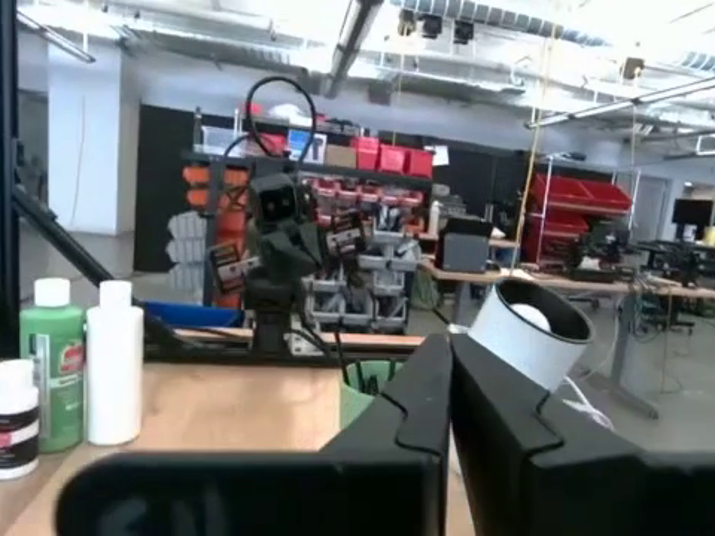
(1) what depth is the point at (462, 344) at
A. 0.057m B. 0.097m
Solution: B.
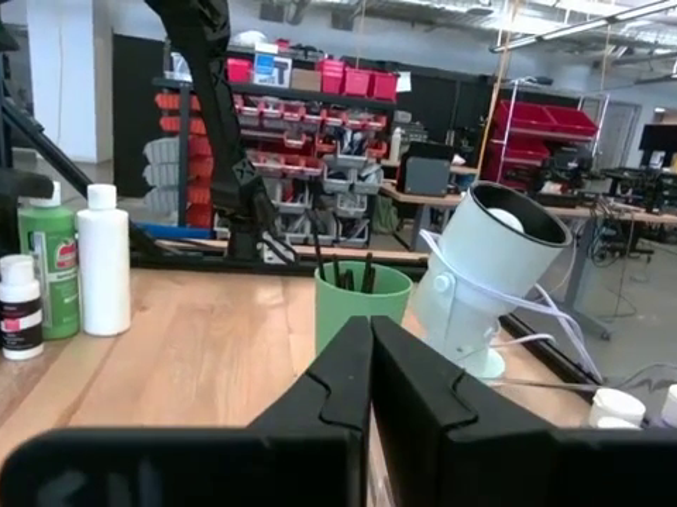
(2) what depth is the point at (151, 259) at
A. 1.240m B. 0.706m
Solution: B.
